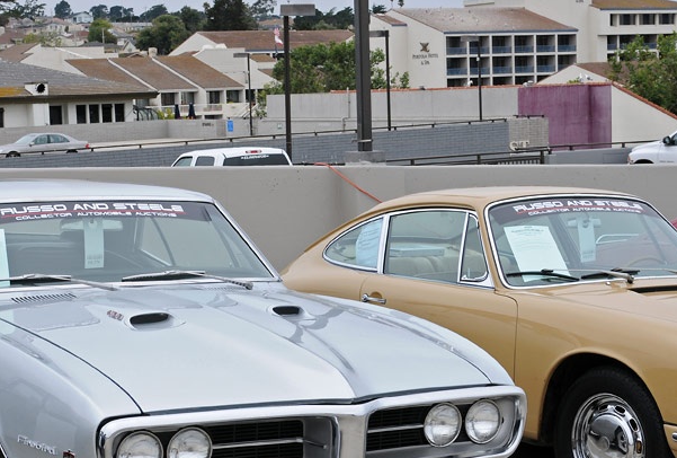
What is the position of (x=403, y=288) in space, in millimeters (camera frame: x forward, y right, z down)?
(7226, 369, 335)

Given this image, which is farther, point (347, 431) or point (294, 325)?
point (294, 325)

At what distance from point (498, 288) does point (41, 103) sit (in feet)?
241

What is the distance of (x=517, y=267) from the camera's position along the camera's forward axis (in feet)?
22.2

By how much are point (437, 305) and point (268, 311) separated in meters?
1.99

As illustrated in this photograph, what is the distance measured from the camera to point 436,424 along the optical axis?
14.8ft

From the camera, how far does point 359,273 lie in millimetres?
7615

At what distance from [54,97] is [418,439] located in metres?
76.3

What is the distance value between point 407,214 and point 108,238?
2.29m

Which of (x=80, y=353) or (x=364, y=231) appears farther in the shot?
(x=364, y=231)

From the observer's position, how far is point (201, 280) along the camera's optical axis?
5712 millimetres

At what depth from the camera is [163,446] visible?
4.02 metres

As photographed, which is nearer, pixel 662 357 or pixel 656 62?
pixel 662 357

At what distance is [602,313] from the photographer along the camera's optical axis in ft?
20.0

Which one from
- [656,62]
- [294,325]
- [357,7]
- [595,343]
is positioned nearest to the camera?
[294,325]

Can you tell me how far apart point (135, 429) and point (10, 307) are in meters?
1.40

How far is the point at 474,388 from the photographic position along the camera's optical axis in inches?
180

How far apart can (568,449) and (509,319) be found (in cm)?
73

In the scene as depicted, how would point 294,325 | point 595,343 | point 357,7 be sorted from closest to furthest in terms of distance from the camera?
point 294,325 < point 595,343 < point 357,7

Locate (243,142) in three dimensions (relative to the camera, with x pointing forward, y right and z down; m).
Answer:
(42.60, -3.17, -2.88)

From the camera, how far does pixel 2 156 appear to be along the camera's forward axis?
4623cm

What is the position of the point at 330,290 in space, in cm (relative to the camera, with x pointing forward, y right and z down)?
(770, -5, 37)

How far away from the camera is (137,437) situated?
399 cm
